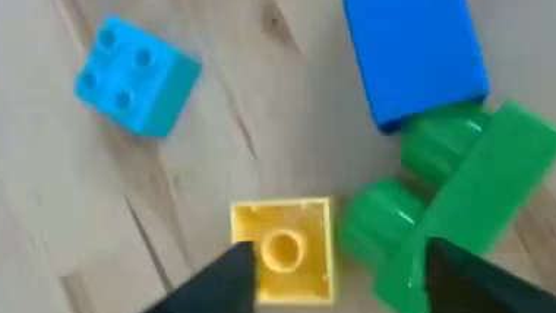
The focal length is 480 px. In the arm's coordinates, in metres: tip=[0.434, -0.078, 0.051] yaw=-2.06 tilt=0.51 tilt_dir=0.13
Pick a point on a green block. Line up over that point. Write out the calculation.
Green block: at (485, 154)
Going straight down, the gripper lands at: (374, 254)
Gap right in the picture: about 0.031 m
Gap up in the picture: about 0.027 m
Picture right, in the arm's axes = (cos(yaw), sin(yaw)) = (cos(-2.06), sin(-2.06)) = (-0.470, -0.883)
Picture up, in the arm's axes = (-sin(yaw), cos(yaw)) = (0.883, -0.470)
Move = gap right * picture right + gap up * picture up = 0.031 * (-0.470, -0.883) + 0.027 * (0.883, -0.470) = (0.009, -0.040) m
Target = tip + move = (0.434, -0.078) + (0.009, -0.040) = (0.443, -0.118) m
Distance to move = sqrt(0.009^2 + (-0.040)^2) = 0.041 m
Lined up before the move (within 0.02 m)? 0.041 >= 0.02, so no
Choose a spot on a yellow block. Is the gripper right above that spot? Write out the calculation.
Yellow block: at (286, 224)
Going straight down, the gripper lands at: (374, 254)
Gap right in the picture: about -0.027 m
Gap up in the picture: about 0.008 m
Picture right, in the arm's axes = (cos(yaw), sin(yaw)) = (cos(-2.06), sin(-2.06)) = (-0.470, -0.883)
Picture up, in the arm's axes = (-sin(yaw), cos(yaw)) = (0.883, -0.470)
Move = gap right * picture right + gap up * picture up = -0.027 * (-0.470, -0.883) + 0.008 * (0.883, -0.470) = (0.020, 0.020) m
Target = tip + move = (0.434, -0.078) + (0.020, 0.020) = (0.454, -0.058) m
Distance to move = sqrt(0.020^2 + 0.020^2) = 0.028 m
Lined up (within 0.02 m)? 0.028 >= 0.02, so no
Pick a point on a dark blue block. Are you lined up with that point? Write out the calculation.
Dark blue block: at (419, 57)
Going straight down, the gripper lands at: (374, 254)
Gap right in the picture: about 0.015 m
Gap up in the picture: about 0.053 m
Picture right, in the arm's axes = (cos(yaw), sin(yaw)) = (cos(-2.06), sin(-2.06)) = (-0.470, -0.883)
Picture up, in the arm's axes = (-sin(yaw), cos(yaw)) = (0.883, -0.470)
Move = gap right * picture right + gap up * picture up = 0.015 * (-0.470, -0.883) + 0.053 * (0.883, -0.470) = (0.040, -0.038) m
Target = tip + move = (0.434, -0.078) + (0.040, -0.038) = (0.474, -0.116) m
Distance to move = sqrt(0.040^2 + (-0.038)^2) = 0.055 m
Lined up (within 0.02 m)? 0.055 >= 0.02, so no
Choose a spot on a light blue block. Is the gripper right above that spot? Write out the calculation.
Light blue block: at (136, 81)
Going straight down, the gripper lands at: (374, 254)
Gap right in the picture: about -0.081 m
Gap up in the picture: about 0.057 m
Picture right, in the arm's axes = (cos(yaw), sin(yaw)) = (cos(-2.06), sin(-2.06)) = (-0.470, -0.883)
Picture up, in the arm's axes = (-sin(yaw), cos(yaw)) = (0.883, -0.470)
Move = gap right * picture right + gap up * picture up = -0.081 * (-0.470, -0.883) + 0.057 * (0.883, -0.470) = (0.088, 0.045) m
Target = tip + move = (0.434, -0.078) + (0.088, 0.045) = (0.522, -0.033) m
Distance to move = sqrt(0.088^2 + 0.045^2) = 0.099 m
Lined up (within 0.02 m)? 0.099 >= 0.02, so no
